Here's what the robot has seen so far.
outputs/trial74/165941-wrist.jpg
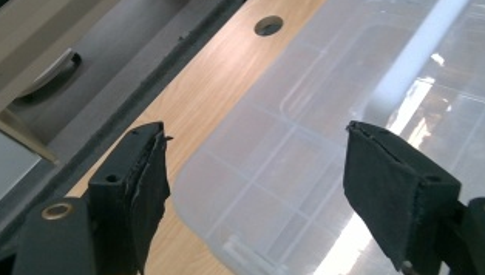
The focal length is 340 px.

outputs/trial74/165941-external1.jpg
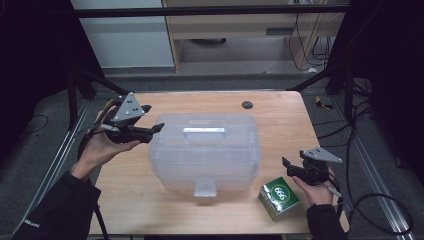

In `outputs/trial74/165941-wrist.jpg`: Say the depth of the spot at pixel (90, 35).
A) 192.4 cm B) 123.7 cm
A
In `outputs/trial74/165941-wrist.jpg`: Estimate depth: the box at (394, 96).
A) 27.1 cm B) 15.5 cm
B
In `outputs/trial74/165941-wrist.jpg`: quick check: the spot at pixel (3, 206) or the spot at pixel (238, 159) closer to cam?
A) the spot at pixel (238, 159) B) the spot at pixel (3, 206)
A
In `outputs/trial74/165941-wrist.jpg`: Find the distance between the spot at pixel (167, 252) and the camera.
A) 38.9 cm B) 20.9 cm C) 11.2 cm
A
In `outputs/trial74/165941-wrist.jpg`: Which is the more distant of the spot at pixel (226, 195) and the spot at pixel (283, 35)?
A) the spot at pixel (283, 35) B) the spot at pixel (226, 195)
A
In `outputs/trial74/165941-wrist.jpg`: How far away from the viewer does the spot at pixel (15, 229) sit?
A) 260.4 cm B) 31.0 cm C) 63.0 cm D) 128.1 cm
D
